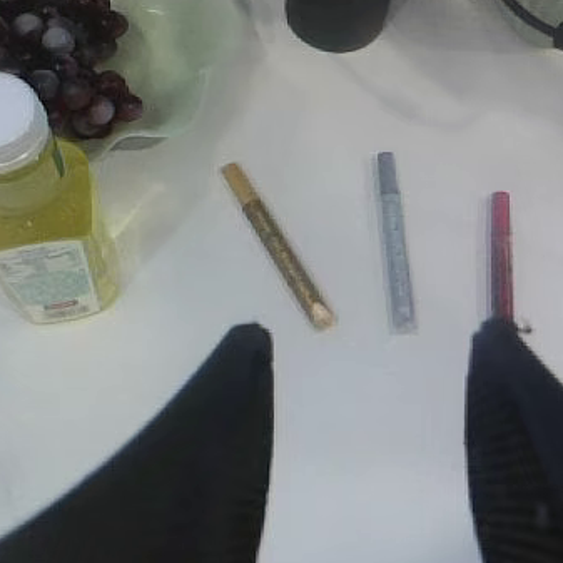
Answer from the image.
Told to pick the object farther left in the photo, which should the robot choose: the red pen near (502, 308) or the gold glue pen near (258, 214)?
the gold glue pen
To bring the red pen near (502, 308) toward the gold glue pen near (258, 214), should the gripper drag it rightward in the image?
no
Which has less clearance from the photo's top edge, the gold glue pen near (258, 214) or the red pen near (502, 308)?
the gold glue pen
